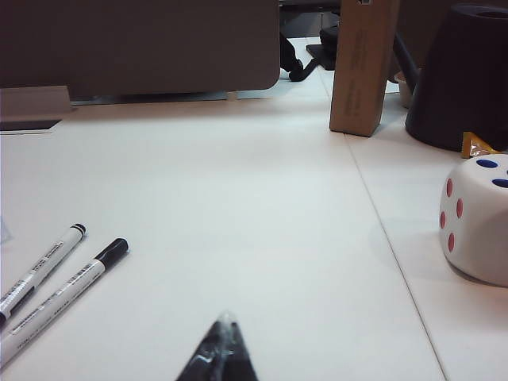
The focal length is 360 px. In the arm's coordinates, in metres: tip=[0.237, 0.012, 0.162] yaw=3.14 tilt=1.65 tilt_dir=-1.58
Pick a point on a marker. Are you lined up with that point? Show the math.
Marker: at (34, 323)
Going straight down, the gripper lands: below the image
Error right in the image ≈ -0.167 m
Error up in the image ≈ 0.123 m
Image right, in the arm's axes = (cos(yaw), sin(yaw)) = (cos(3.14), sin(3.14)) = (-1.000, 0.002)
Image up, in the arm's axes = (-sin(yaw), cos(yaw)) = (-0.002, -1.000)
Move = error right × image right + error up × image up = -0.167 × (-1.000, 0.002) + 0.123 × (-0.002, -1.000) = (0.167, -0.123) m
Goal = tip + move = (0.237, 0.012) + (0.167, -0.123) = (0.404, -0.111) m
Length of the move = √(0.167² + (-0.123)²) = 0.207 m
Lined up (within 0.02 m)? 0.207 ≥ 0.02, so no
